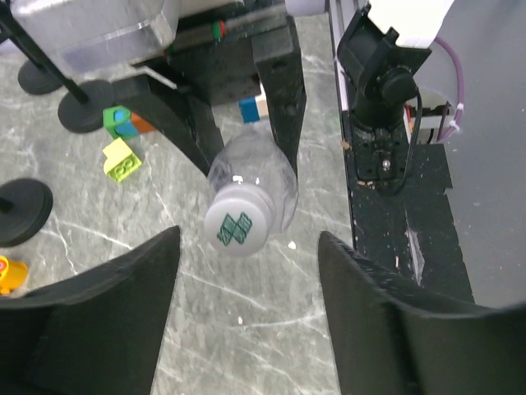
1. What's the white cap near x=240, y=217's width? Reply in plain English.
Looks like 2.8 cm.
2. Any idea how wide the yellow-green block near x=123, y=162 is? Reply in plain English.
Probably around 4.8 cm.
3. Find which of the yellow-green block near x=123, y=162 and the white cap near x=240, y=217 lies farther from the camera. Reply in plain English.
It would be the yellow-green block.
